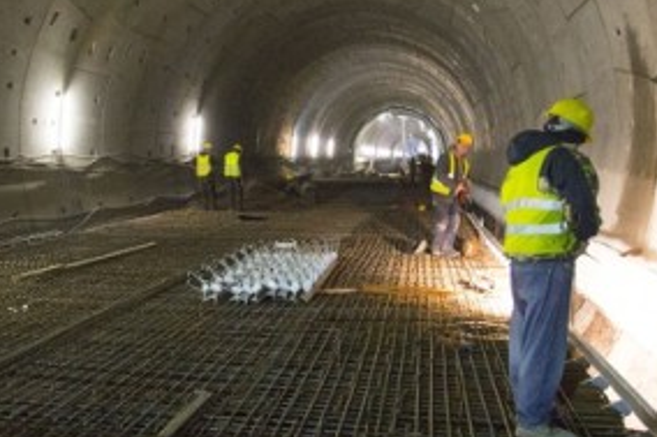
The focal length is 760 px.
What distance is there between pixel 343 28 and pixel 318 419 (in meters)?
20.3

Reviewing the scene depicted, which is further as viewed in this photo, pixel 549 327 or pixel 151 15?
pixel 151 15

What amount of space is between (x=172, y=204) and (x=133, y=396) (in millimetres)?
15098

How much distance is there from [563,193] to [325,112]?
31900 millimetres

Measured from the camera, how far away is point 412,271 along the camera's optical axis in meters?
9.25

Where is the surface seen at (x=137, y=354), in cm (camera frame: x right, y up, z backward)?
(-138, -98, -531)

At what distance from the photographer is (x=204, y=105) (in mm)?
20183

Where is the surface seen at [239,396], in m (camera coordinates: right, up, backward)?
(-0.55, -1.07, -4.52)

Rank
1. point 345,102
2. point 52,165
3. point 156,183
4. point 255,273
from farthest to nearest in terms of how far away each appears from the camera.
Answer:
point 345,102 → point 156,183 → point 52,165 → point 255,273

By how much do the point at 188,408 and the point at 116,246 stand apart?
7200mm

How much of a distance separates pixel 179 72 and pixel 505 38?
744 cm

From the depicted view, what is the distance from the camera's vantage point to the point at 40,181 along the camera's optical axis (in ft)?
42.2

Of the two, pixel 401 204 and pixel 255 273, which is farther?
pixel 401 204

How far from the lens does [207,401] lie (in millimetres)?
4342

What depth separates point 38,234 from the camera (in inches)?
473

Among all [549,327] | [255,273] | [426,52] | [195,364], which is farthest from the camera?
[426,52]

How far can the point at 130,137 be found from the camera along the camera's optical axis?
648 inches

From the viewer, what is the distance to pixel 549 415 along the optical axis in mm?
4101

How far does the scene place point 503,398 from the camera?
15.3ft

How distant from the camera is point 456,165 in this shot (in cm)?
1044

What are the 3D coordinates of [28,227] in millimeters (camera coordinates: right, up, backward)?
(-5143, -158, -12494)

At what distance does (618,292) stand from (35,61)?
30.6 ft
